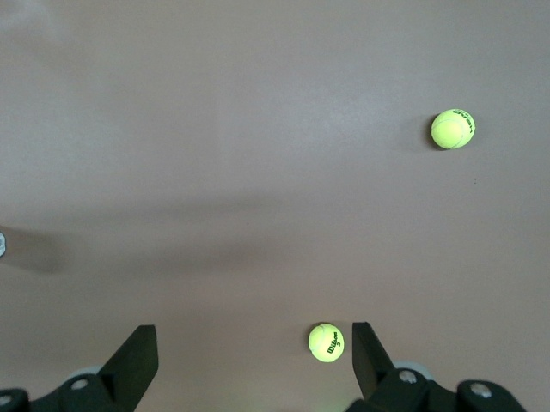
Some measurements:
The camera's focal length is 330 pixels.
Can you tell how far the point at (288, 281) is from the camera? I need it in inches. 25.7 in.
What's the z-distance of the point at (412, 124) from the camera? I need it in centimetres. 59.3 cm.
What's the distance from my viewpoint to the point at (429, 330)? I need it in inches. 25.9 in.
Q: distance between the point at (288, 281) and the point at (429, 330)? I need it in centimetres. 29.9 cm.
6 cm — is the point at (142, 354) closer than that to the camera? No.
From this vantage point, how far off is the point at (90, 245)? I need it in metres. 0.652 m.
